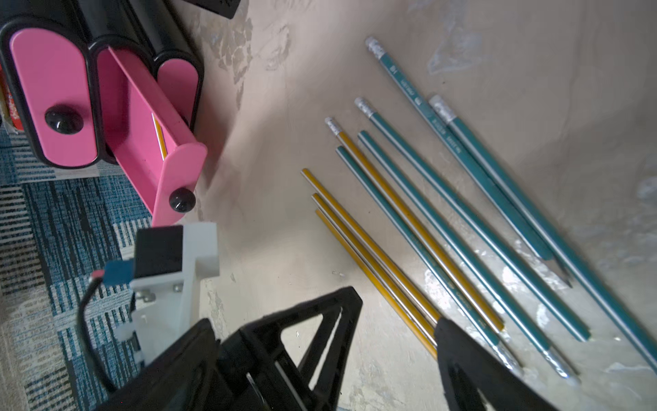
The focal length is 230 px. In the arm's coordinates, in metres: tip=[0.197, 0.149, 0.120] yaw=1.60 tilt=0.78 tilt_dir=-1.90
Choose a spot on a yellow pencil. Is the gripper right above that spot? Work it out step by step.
Yellow pencil: at (468, 290)
Going straight down, the gripper lands at: (421, 255)
Error right in the image ≈ 0.032 m
Error up in the image ≈ -0.013 m
Image right, in the arm's axes = (cos(yaw), sin(yaw)) = (cos(1.60), sin(1.60)) = (-0.029, 1.000)
Image up, in the arm's axes = (-sin(yaw), cos(yaw)) = (-1.000, -0.029)
Move = error right · image right + error up · image up = 0.032 · (-0.029, 1.000) + (-0.013) · (-1.000, -0.029) = (0.012, 0.032) m
Target = tip + move = (0.197, 0.149) + (0.012, 0.032) = (0.209, 0.181) m
Distance to move = √(0.012² + 0.032²) = 0.034 m
Lined up (within 0.02 m)? 0.034 ≥ 0.02, so no
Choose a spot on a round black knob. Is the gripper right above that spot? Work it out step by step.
Round black knob: at (65, 120)
Going straight down, the gripper lands at: (421, 255)
Error right in the image ≈ -0.360 m
Error up in the image ≈ 0.100 m
Image right, in the arm's axes = (cos(yaw), sin(yaw)) = (cos(1.60), sin(1.60)) = (-0.029, 1.000)
Image up, in the arm's axes = (-sin(yaw), cos(yaw)) = (-1.000, -0.029)
Move = error right · image right + error up · image up = -0.360 · (-0.029, 1.000) + 0.100 · (-1.000, -0.029) = (-0.090, -0.363) m
Target = tip + move = (0.197, 0.149) + (-0.090, -0.363) = (0.107, -0.214) m
Distance to move = √((-0.090)² + (-0.363)²) = 0.374 m
Lined up (within 0.02 m)? 0.374 ≥ 0.02, so no
